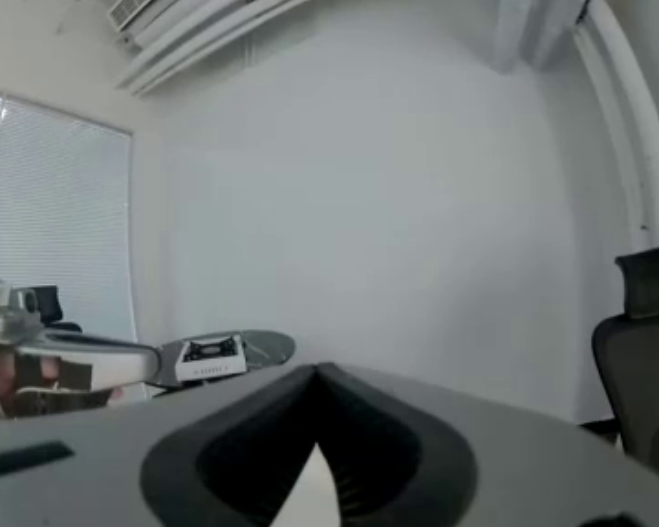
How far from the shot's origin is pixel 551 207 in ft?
3.839

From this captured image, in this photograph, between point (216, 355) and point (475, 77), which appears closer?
point (216, 355)

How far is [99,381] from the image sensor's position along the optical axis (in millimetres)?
154

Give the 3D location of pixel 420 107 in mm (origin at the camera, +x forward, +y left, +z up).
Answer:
(1379, -526, 872)

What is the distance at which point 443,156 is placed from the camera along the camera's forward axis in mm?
1357

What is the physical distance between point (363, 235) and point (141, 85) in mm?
2415

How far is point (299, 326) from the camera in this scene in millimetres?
1735

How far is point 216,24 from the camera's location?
143.9 cm

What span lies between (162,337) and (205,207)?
1233mm

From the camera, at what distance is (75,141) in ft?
5.227

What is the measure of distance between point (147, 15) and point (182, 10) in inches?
12.28

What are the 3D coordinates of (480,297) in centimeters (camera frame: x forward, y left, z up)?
(133.5, -76.8, -18.5)

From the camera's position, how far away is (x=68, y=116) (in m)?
1.498

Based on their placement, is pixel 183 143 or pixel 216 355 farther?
pixel 183 143

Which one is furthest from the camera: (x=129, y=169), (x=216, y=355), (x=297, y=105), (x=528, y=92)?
(x=129, y=169)

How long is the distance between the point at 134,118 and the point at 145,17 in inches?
39.08

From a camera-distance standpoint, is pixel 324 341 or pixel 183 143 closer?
pixel 324 341

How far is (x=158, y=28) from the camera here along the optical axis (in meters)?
1.407

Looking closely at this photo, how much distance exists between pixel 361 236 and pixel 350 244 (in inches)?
3.03

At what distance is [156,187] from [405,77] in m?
2.301

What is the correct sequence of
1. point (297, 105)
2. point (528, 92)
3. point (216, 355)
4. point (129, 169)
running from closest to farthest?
point (216, 355), point (528, 92), point (297, 105), point (129, 169)

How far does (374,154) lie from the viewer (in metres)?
1.501

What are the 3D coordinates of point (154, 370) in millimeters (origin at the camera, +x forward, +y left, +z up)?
(193, 137, -89)
